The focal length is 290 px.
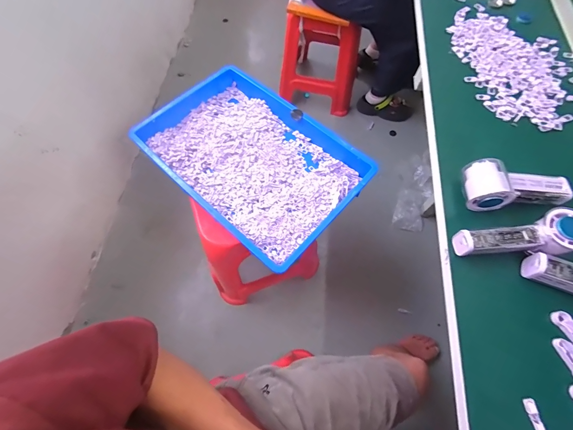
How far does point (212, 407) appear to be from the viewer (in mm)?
321

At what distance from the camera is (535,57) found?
0.56 metres

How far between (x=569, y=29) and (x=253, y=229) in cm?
79.2

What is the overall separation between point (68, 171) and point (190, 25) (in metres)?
1.10

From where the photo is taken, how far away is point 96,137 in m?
1.05

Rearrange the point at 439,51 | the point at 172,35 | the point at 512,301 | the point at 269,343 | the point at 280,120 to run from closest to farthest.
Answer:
the point at 512,301 < the point at 439,51 < the point at 280,120 < the point at 269,343 < the point at 172,35

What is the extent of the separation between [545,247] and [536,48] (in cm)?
44.9

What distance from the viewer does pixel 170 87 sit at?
146.3 centimetres

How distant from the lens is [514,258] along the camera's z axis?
405 mm

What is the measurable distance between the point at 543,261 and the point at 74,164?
123.1 centimetres

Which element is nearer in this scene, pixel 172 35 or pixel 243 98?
pixel 243 98

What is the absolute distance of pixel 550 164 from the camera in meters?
0.47

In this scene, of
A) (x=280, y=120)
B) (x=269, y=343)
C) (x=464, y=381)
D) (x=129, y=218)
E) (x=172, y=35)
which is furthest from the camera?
(x=172, y=35)

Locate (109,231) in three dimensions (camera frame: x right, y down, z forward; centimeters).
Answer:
(-67.6, 6.5, 108.9)

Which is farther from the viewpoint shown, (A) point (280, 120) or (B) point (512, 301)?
(A) point (280, 120)

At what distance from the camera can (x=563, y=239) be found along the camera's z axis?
1.184ft

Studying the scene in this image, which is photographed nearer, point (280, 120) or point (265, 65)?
point (280, 120)

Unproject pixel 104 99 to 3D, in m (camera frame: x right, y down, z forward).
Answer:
(-0.773, -0.493, 1.214)

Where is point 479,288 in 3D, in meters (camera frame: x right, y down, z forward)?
(0.264, 0.100, 0.390)

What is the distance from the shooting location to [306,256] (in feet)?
3.65

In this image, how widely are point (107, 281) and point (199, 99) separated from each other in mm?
779

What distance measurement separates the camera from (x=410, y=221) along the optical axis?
1165mm

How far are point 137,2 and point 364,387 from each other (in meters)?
1.67
